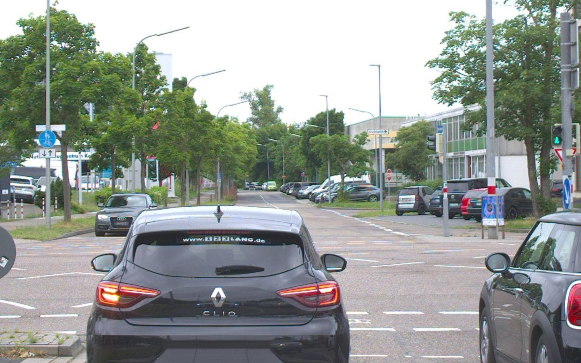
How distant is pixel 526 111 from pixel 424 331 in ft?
132

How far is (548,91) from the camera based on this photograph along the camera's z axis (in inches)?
2092

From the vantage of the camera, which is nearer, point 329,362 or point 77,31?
point 329,362

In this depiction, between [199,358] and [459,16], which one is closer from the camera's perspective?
[199,358]

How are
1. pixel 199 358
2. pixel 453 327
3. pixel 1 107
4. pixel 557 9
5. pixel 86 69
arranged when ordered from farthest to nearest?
1. pixel 1 107
2. pixel 557 9
3. pixel 86 69
4. pixel 453 327
5. pixel 199 358

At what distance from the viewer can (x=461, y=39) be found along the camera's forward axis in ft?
181

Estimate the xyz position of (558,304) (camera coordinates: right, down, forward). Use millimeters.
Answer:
(1726, 789, 9770)

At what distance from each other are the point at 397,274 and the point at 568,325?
625 inches

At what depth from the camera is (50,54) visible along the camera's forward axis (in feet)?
185

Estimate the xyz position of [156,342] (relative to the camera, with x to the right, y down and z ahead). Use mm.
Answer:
(-802, 957, 9010)

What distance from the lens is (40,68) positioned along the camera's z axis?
5313 cm

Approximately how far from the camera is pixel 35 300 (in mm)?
20368

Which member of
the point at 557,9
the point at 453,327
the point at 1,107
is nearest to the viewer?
the point at 453,327

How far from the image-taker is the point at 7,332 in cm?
1555

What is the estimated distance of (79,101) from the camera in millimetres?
52623

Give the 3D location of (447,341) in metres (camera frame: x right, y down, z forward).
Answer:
(1.63, 1.65, 15.64)

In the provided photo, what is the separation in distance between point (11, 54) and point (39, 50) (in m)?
1.35

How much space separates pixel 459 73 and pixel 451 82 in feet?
2.02

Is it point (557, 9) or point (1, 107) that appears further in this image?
point (1, 107)

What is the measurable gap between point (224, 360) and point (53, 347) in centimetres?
531

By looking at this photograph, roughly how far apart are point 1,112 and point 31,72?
388 inches

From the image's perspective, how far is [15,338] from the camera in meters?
14.6

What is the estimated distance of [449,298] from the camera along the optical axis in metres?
20.7
